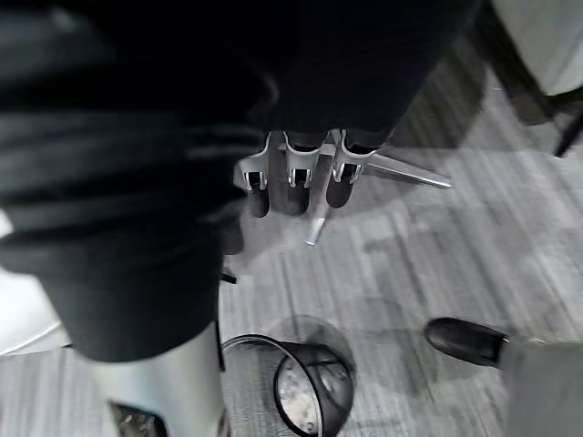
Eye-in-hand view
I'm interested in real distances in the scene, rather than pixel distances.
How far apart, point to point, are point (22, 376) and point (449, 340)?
Roughly 169.2 centimetres.
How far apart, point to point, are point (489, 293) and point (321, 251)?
Roughly 34.1 centimetres.
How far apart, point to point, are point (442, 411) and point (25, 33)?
Roughly 66.7 centimetres.
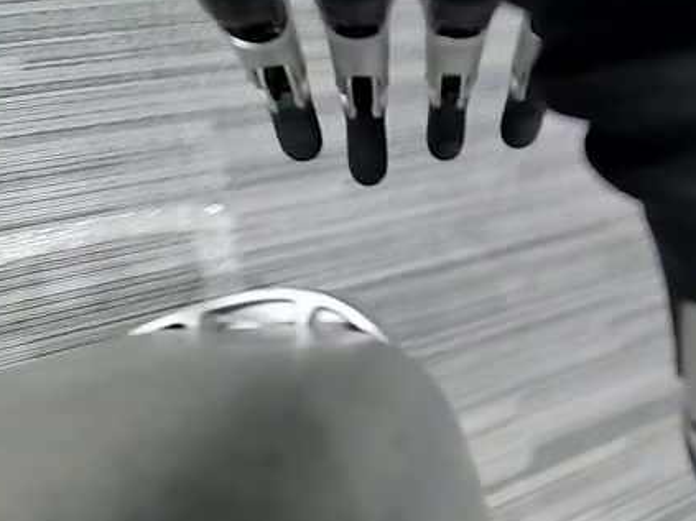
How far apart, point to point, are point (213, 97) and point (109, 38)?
Roughly 11.6 centimetres.
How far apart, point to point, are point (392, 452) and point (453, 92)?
Roughly 16.0 centimetres.
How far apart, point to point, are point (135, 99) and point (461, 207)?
Roughly 38.3 centimetres.
